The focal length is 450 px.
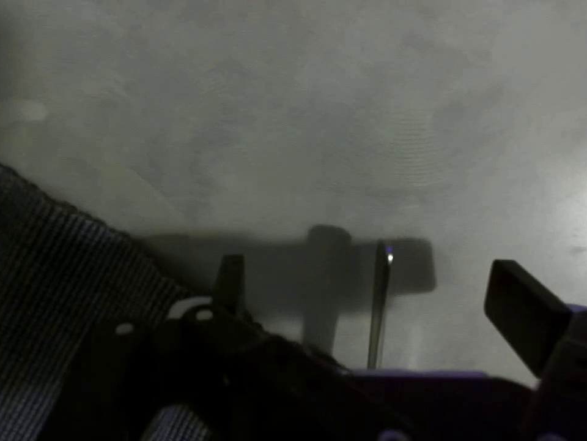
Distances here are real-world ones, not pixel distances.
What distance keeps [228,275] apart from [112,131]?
0.264 ft

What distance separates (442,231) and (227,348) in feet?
0.373

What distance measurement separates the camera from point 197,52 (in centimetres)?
16.9

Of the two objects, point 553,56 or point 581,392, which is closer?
point 581,392

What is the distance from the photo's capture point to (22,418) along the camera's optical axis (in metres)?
0.188

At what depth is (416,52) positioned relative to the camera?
0.556ft

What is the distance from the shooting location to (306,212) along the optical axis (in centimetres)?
17.9

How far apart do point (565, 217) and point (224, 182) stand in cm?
13.6

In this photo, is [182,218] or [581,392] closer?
[581,392]

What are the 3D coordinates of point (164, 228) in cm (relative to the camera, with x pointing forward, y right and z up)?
(18.0, -5.2, -0.3)

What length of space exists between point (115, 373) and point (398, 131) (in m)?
0.131

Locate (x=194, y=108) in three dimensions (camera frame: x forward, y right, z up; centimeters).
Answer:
(17.2, -3.8, 4.3)

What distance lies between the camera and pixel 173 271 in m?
0.183

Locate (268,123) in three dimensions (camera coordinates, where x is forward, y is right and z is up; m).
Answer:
(0.174, -0.010, 0.038)

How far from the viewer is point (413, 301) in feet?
0.609

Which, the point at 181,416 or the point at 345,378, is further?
the point at 181,416

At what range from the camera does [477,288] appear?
0.606 feet

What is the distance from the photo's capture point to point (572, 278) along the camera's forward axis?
0.184m

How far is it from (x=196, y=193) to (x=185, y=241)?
0.020 metres

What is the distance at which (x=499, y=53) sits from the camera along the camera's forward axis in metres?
0.169

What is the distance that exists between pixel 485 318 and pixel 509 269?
4.8cm
